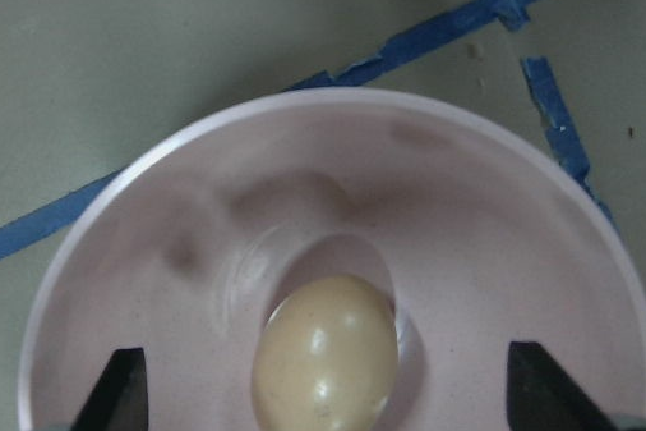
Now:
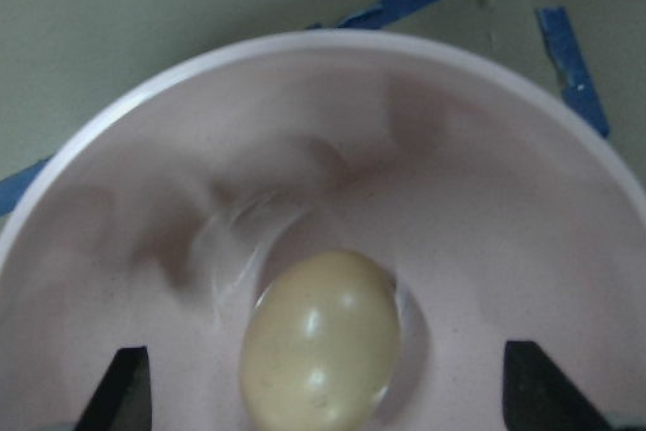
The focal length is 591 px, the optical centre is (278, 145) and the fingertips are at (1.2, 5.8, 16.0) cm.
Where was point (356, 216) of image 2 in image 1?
[359, 245]
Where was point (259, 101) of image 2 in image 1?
[273, 143]
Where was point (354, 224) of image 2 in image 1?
[357, 251]
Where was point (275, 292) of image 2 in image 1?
[283, 312]
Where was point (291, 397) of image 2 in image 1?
[297, 407]
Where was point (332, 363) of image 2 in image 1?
[335, 377]
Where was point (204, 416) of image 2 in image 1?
[219, 429]
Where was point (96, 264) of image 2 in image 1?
[124, 287]
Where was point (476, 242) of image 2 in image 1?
[469, 269]
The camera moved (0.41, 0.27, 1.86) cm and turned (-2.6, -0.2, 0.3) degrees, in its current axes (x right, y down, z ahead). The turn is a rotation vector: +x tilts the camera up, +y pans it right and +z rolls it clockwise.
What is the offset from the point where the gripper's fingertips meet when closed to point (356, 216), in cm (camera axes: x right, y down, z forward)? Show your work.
In image 1: (359, 245)
Lens distortion: small
Without the rotation = (359, 245) rotated by (2.6, 0.2, -0.3) degrees = (361, 217)
Shift in x = 361 − 356 = 5 px, too small to triangulate
Depth ≈ 17.9 cm
Right of the camera = (x − centre x) × depth ÷ focal length = (356 − 278) × 17.9 ÷ 591 = 2.4 cm
Down from the camera = (y − centre y) × depth ÷ focal length = (216 − 145) × 17.9 ÷ 591 = 2.2 cm
From the fingertips = (right, down, depth) − fingertips = (2.4, 2.2, 17.9) − (1.2, 5.8, 16.0) = (1.2, -3.6, 1.9) cm
Between the fingers? no
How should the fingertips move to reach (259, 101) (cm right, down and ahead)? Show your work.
In image 1: (273, 143)
Lens distortion: small
Without the rotation = (273, 143) rotated by (2.6, 0.2, -0.3) degrees = (275, 116)
Shift in x = 275 − 259 = 16 px
Pixels from centre = 275 − 278 = -3 px
Depth = (focal length × move right − pixels from centre × move ahead) ÷ shift = (591 × 0.41 − (-3) × 1.86) ÷ 16 = (242.31 − (-5.58)) ÷ 16 = 247.89 ÷ 16 = 15.5 cm
Right of the camera = (x − centre x) × depth ÷ focal length = (259 − 278) × 15.5 ÷ 591 = -0.5 cm
Down from the camera = (y − centre y) × depth ÷ focal length = (101 − 145) × 15.5 ÷ 591 = -1.2 cm
From the fingertips = (right, down, depth) − fingertips = (-0.5, -1.2, 15.5) − (1.2, 5.8, 16.0) = (-1.7, -7.0, -0.5) cm
Between the fingers? no
